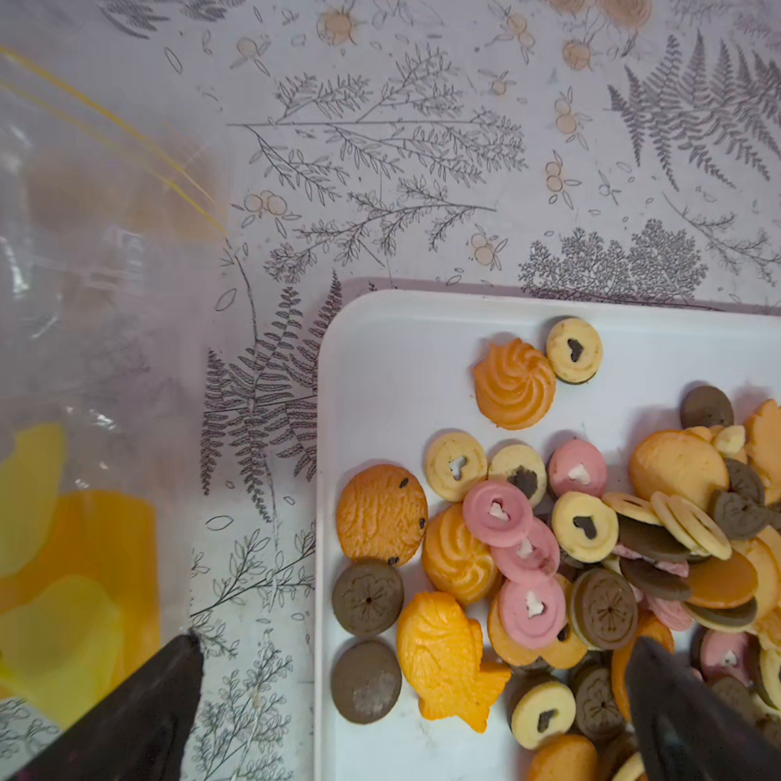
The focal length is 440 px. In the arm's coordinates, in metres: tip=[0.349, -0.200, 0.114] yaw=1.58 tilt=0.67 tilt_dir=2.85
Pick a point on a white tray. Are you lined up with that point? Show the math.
White tray: pixel (405, 343)
Spot straight below the gripper: (368, 572)
Offset right in the picture ≈ 0.016 m
Offset up in the picture ≈ 0.095 m
Picture right, in the arm's axes = (cos(yaw), sin(yaw)) = (cos(1.58), sin(1.58)) = (-0.009, 1.000)
Picture up, in the arm's axes = (-sin(yaw), cos(yaw)) = (-1.000, -0.009)
Move = offset right · picture right + offset up · picture up = 0.016 · (-0.009, 1.000) + 0.095 · (-1.000, -0.009) = (-0.095, 0.015) m
Target = tip + move = (0.349, -0.200) + (-0.095, 0.015) = (0.254, -0.185) m
Length of the move = √((-0.095)² + 0.015²) = 0.096 m
Lined up (within 0.02 m)? 0.096 ≥ 0.02, so no
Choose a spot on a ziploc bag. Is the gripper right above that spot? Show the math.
Ziploc bag: pixel (14, 234)
Spot straight below the gripper: (368, 572)
Offset right in the picture ≈ -0.147 m
Offset up in the picture ≈ 0.130 m
Picture right, in the arm's axes = (cos(yaw), sin(yaw)) = (cos(1.58), sin(1.58)) = (-0.009, 1.000)
Picture up, in the arm's axes = (-sin(yaw), cos(yaw)) = (-1.000, -0.009)
Move = offset right · picture right + offset up · picture up = -0.147 · (-0.009, 1.000) + 0.130 · (-1.000, -0.009) = (-0.129, -0.148) m
Target = tip + move = (0.349, -0.200) + (-0.129, -0.148) = (0.220, -0.348) m
Length of the move = √((-0.129)² + (-0.148)²) = 0.196 m
Lined up (within 0.02 m)? 0.196 ≥ 0.02, so no
